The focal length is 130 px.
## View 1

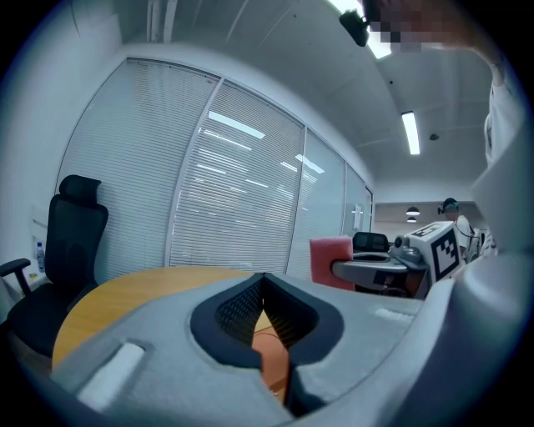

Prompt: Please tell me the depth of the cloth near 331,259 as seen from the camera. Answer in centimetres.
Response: 16.5 centimetres

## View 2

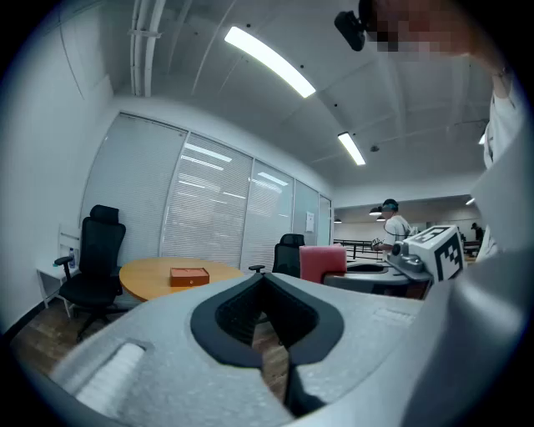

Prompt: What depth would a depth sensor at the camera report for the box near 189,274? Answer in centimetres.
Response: 70.4 centimetres

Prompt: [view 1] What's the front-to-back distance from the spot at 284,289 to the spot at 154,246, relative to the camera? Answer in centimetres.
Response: 63.1 centimetres

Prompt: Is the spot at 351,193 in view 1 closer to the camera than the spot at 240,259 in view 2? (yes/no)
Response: no

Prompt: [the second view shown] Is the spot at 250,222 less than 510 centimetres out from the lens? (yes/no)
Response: yes

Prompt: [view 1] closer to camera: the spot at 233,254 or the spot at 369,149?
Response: the spot at 233,254

